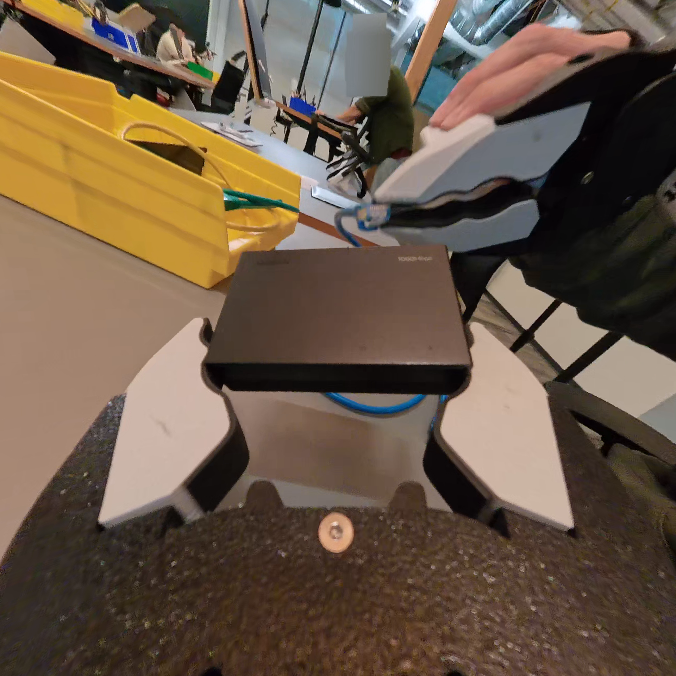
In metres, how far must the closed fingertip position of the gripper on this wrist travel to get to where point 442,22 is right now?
4.227

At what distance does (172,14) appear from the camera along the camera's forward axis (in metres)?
2.950

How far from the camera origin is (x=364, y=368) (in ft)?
0.281

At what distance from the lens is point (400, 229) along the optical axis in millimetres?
148

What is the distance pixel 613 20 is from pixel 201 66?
4354mm

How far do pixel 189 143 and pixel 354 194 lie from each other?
2.652 ft

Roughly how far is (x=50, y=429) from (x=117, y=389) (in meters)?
0.034

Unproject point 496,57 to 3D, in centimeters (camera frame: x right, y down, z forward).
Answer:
(7.8, -13.7, 13.9)

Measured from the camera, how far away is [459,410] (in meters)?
0.077

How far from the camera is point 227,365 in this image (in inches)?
3.54

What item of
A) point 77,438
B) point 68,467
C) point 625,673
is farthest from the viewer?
point 77,438

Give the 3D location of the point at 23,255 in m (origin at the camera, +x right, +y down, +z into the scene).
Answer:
(-0.253, -0.066, 0.228)

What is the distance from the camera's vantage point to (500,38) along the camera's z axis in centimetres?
383.1

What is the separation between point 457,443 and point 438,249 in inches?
2.85

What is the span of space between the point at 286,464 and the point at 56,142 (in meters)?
0.310

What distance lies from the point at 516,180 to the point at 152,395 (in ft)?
0.587

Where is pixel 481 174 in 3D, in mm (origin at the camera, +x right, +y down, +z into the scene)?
(66, -76, 132)

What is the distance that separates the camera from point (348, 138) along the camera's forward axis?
92.8 centimetres

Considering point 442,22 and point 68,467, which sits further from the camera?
point 442,22

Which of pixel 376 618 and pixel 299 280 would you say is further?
pixel 299 280

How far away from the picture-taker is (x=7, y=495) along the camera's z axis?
0.122 m

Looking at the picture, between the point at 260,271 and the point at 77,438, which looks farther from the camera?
the point at 77,438

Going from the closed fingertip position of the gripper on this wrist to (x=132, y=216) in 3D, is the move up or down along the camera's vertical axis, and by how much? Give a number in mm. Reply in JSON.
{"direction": "up", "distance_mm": 98}

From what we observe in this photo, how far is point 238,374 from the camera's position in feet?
0.307

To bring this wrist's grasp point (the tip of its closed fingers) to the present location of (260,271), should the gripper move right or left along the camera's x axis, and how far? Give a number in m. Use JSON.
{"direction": "left", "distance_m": 0.029}

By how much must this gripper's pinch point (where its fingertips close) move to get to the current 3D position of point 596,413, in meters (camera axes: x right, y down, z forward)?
(0.406, 0.128, 0.301)

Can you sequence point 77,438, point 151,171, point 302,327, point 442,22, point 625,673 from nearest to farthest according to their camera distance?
1. point 625,673
2. point 302,327
3. point 77,438
4. point 151,171
5. point 442,22
